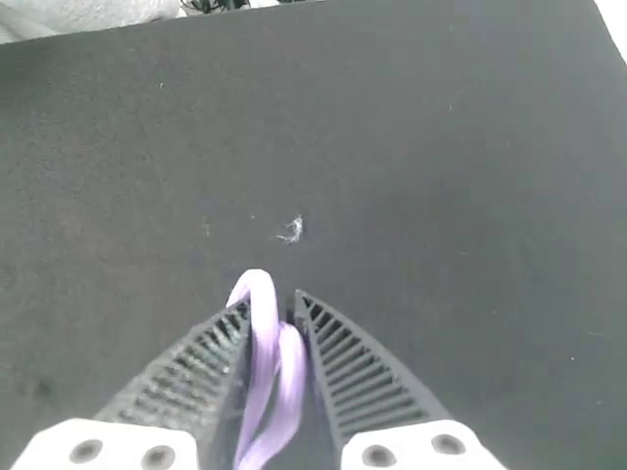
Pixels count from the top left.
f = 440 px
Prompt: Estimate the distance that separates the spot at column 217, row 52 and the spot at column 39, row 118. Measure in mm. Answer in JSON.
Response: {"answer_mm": 124}

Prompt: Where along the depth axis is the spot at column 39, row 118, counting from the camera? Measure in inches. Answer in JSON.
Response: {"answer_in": 11.5}

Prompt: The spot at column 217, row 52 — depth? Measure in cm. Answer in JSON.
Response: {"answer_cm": 30.6}

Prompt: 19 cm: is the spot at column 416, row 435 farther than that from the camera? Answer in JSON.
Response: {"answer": false}

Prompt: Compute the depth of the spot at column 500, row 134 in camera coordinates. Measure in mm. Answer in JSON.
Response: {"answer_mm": 301}

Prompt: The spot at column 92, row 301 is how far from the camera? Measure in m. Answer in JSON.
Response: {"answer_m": 0.268}

